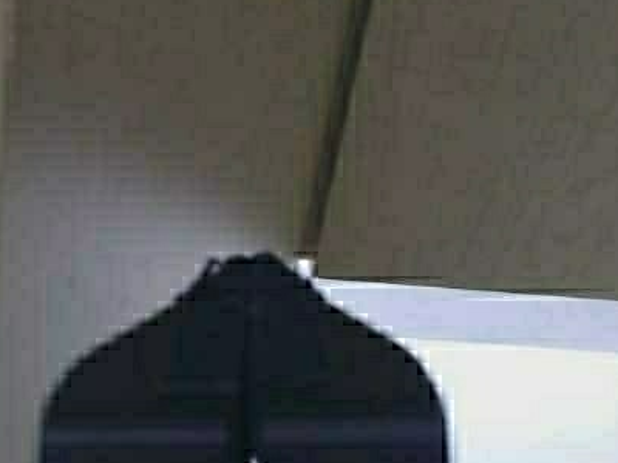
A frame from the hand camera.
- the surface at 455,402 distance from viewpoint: 41.0 inches
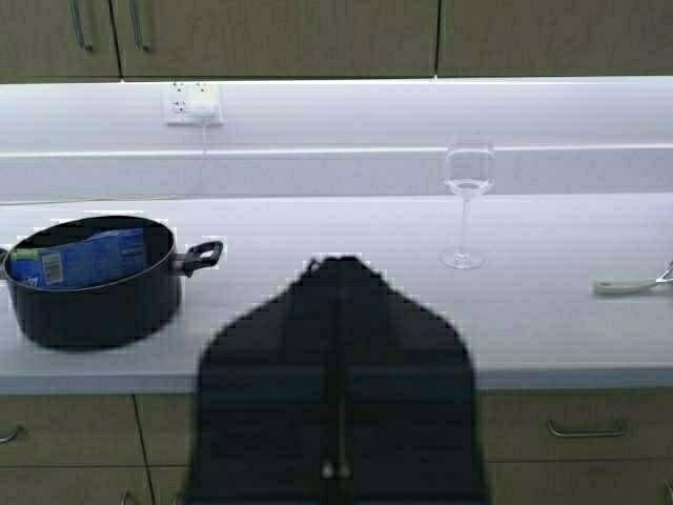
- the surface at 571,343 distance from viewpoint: 34.0 inches
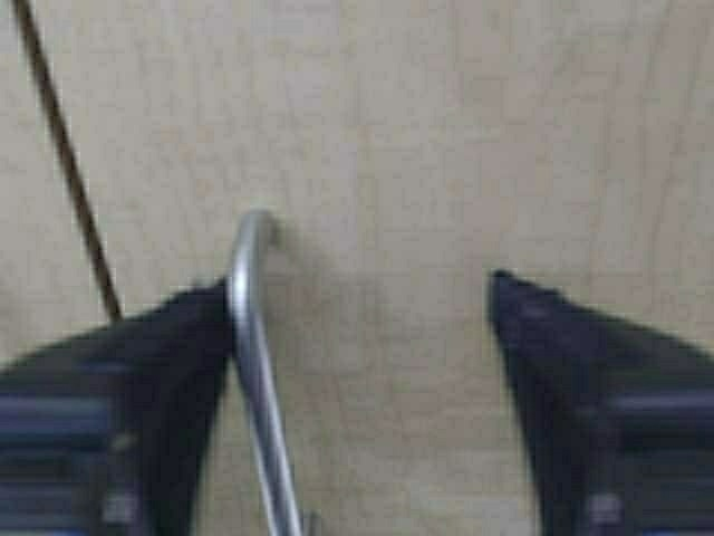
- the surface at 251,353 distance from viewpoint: 6.9 inches
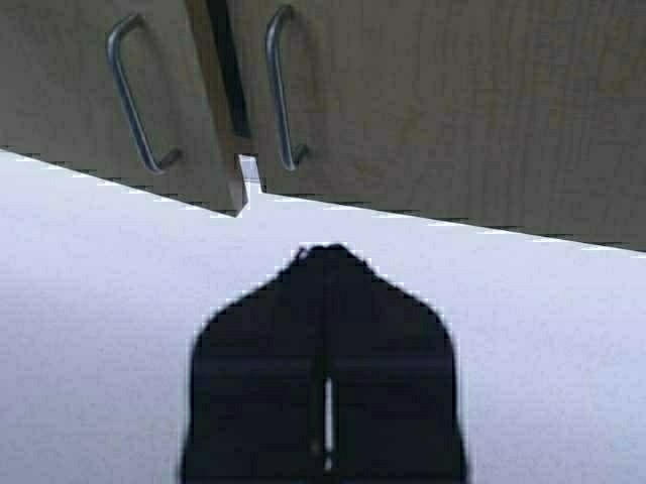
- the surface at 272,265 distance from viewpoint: 31.6 inches
